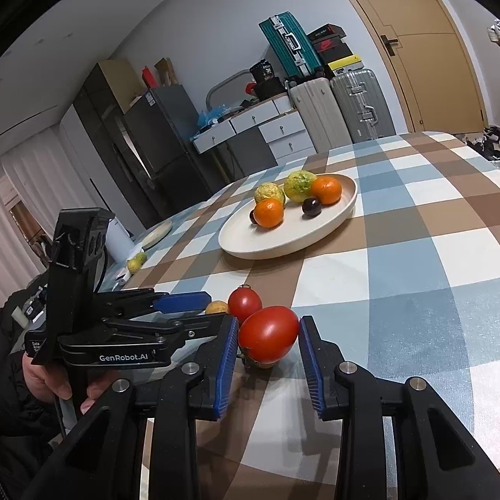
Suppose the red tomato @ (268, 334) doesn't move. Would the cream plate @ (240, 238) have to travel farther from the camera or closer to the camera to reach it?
closer
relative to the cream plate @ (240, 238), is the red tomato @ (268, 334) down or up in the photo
down
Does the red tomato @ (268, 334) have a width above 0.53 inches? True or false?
true
